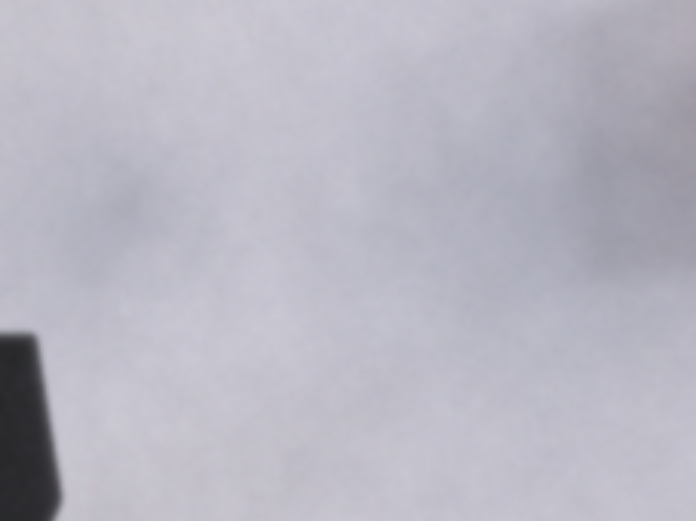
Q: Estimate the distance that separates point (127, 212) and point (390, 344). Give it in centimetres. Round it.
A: 3 cm
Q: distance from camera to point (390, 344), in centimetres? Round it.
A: 15 cm
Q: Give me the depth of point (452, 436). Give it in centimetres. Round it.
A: 15 cm
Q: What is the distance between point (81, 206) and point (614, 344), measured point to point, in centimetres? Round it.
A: 6 cm
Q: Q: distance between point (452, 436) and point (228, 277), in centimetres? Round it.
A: 3 cm
